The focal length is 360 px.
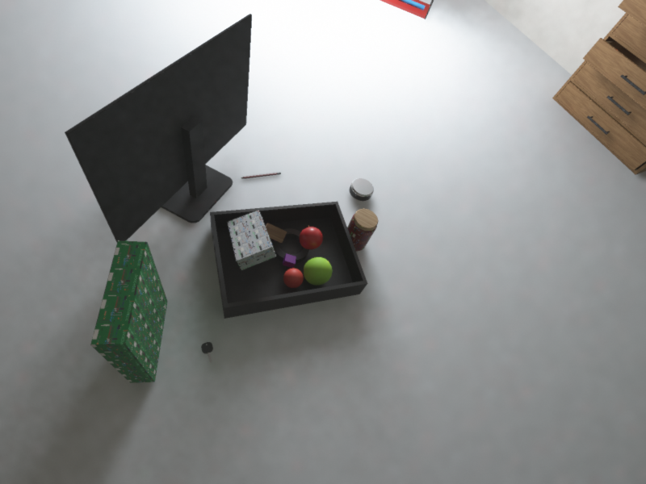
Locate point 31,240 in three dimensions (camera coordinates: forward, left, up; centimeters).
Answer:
(95.6, 77.8, 0.3)

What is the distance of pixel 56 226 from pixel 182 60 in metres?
0.591

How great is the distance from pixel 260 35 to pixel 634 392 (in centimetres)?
203.0

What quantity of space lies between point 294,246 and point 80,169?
70.0 centimetres

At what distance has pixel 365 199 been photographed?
128.7cm

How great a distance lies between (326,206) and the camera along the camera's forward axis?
1.157 meters

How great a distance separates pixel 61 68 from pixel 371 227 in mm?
1278

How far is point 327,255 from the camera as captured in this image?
1.134 metres

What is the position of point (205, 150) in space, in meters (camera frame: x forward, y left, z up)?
(1.090, 0.357, 0.279)

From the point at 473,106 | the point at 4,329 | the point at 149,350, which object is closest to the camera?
the point at 149,350

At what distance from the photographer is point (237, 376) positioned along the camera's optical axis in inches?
34.98

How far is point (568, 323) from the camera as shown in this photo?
1203 millimetres

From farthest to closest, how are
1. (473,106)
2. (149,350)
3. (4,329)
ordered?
(473,106) → (4,329) → (149,350)

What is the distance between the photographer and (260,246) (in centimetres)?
93.9

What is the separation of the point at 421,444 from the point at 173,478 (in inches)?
22.84

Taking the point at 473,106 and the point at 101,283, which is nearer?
the point at 101,283

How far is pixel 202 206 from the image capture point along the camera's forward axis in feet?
3.675

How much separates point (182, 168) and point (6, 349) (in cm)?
59.1

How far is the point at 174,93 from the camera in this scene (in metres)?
0.829

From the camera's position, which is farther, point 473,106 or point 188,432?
point 473,106

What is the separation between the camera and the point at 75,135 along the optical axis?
637mm

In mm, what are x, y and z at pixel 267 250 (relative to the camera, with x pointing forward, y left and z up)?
(930, 143, -22)
